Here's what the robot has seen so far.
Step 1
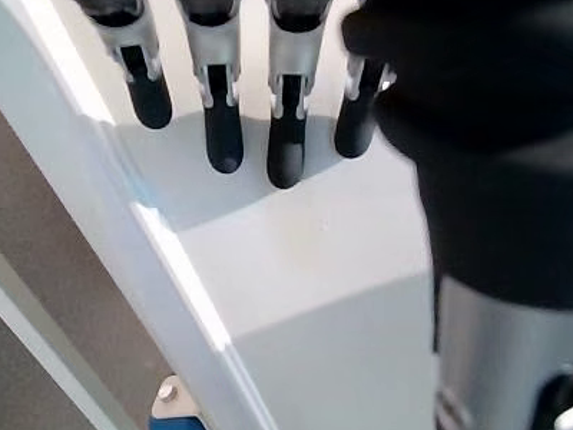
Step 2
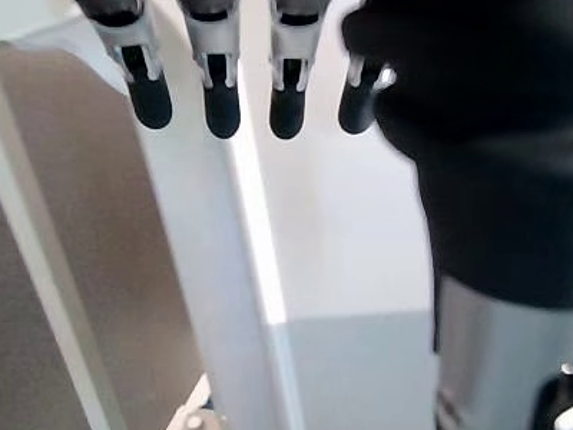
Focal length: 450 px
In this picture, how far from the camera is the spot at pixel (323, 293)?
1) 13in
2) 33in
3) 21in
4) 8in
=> 4
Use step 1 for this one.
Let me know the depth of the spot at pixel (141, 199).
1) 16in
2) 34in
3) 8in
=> 3
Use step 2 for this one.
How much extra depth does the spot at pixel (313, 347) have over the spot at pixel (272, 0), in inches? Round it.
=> 3in.
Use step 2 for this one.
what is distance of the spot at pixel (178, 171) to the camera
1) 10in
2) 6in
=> 1
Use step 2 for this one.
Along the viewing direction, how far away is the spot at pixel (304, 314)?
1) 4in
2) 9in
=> 2
